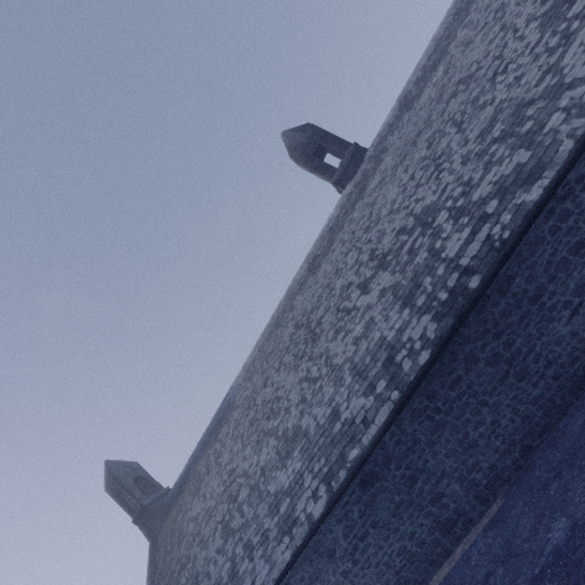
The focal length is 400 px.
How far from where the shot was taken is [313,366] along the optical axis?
13.0 m

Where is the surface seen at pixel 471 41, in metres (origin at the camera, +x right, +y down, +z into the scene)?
(5.90, -8.18, 13.55)

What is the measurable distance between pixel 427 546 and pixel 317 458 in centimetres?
339

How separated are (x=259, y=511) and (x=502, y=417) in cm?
793

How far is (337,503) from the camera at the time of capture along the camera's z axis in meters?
9.85

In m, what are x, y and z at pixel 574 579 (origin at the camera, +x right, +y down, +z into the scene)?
(3.67, 3.73, 4.89)

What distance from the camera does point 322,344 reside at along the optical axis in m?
13.2

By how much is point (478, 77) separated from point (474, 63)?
848 mm

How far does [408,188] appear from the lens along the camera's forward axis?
42.5 ft

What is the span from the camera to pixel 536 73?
1013 centimetres

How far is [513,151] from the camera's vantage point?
31.5 feet

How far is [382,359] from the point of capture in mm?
10304

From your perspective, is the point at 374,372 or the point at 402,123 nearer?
the point at 374,372

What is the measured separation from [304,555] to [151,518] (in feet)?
39.2

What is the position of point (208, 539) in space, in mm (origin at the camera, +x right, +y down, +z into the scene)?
(-3104, 9188, 14089)

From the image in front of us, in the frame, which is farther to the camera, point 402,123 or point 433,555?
point 402,123

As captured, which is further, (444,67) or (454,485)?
(444,67)

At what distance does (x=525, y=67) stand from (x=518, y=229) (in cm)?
512

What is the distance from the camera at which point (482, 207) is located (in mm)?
9614

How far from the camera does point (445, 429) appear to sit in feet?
29.4

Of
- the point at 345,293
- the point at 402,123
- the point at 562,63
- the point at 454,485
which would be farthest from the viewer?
the point at 402,123

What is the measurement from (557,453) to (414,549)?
411 centimetres

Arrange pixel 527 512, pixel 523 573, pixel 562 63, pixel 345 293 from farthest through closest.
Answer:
pixel 345 293 → pixel 562 63 → pixel 527 512 → pixel 523 573
